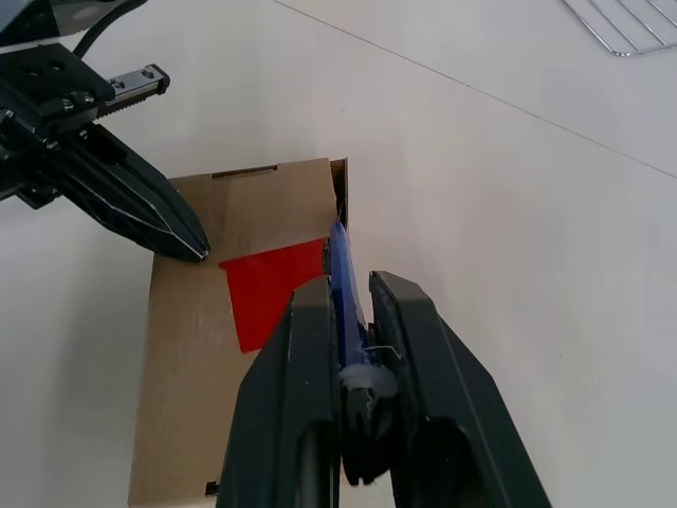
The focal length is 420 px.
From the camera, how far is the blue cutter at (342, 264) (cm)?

11.0 centimeters or so.

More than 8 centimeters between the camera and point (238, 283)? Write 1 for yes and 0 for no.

1

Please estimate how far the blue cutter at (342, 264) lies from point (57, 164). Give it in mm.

Best guess: 121 millimeters.

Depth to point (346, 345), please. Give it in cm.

I'd say 7.7 centimeters.

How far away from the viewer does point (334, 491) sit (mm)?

58 millimeters.

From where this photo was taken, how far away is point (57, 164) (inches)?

Around 6.2 inches.

